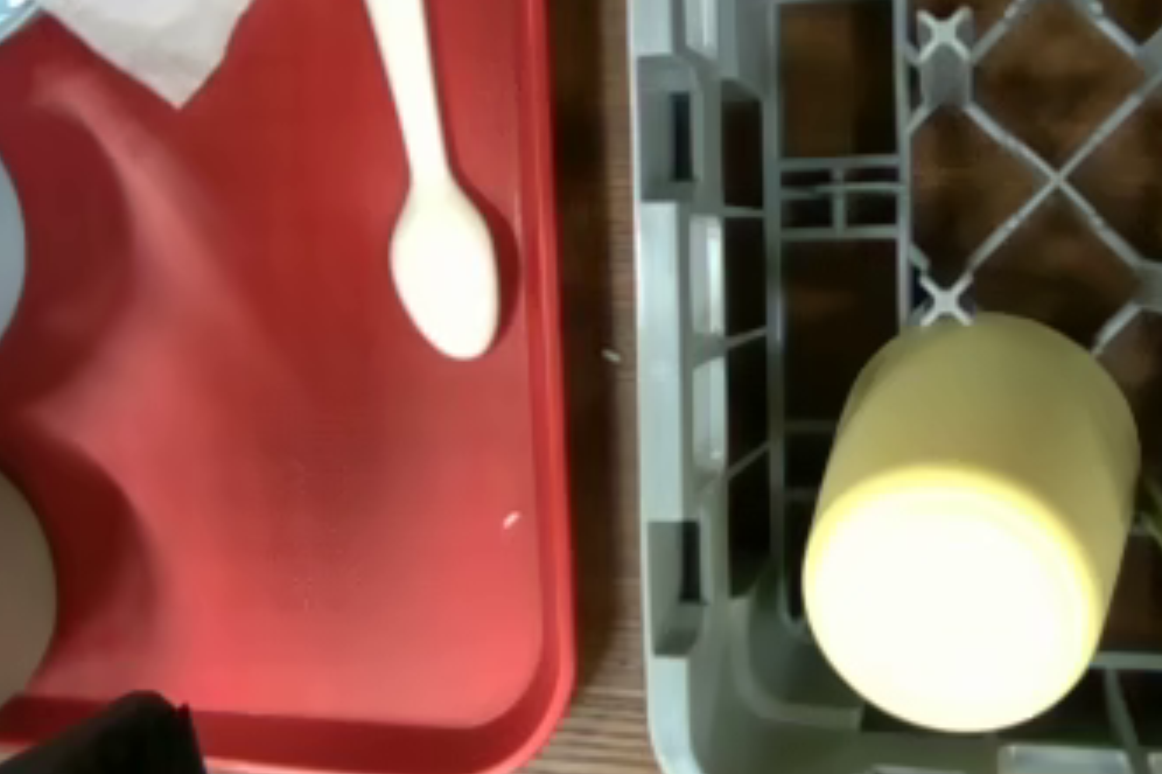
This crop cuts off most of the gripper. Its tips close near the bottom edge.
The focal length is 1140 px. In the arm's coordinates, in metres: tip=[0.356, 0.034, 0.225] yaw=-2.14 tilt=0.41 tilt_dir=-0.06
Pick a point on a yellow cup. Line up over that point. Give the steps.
Yellow cup: pixel (971, 520)
Spot straight below the gripper: (832, 459)
Offset right in the image: about 0.027 m
Offset up in the image: about -0.007 m
Image right, in the arm's axes = (cos(yaw), sin(yaw)) = (cos(-2.14), sin(-2.14)) = (-0.539, -0.842)
Image up, in the arm's axes = (-sin(yaw), cos(yaw)) = (0.842, -0.539)
Move = offset right * image right + offset up * image up = 0.027 * (-0.539, -0.842) + (-0.007) * (0.842, -0.539) = (-0.020, -0.019) m
New position = tip + move = (0.356, 0.034) + (-0.020, -0.019) = (0.336, 0.015) m
Distance to move = sqrt((-0.020)^2 + (-0.019)^2) = 0.028 m
Lined up before moving (within 0.02 m)? 0.028 >= 0.02, so no
